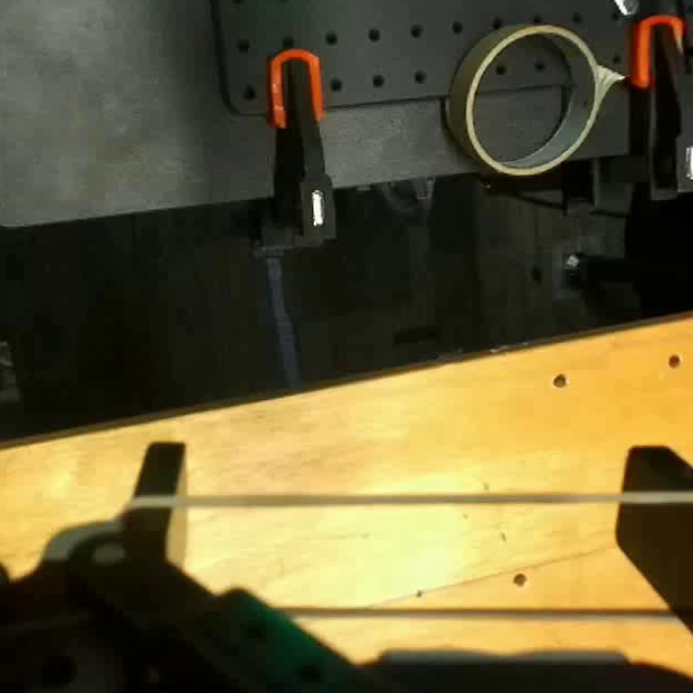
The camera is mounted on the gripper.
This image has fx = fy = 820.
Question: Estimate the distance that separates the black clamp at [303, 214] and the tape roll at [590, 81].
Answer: About 20.6 centimetres.

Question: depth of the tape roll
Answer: About 50.5 centimetres.

